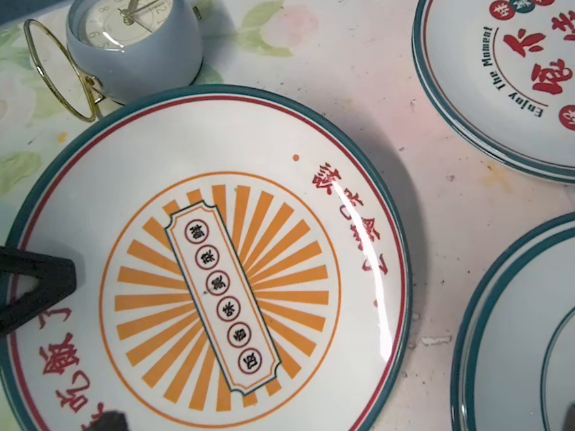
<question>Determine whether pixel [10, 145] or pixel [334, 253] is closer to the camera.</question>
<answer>pixel [334, 253]</answer>
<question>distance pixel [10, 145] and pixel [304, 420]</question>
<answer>28.3 cm</answer>
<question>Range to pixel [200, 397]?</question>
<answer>24.4 cm</answer>
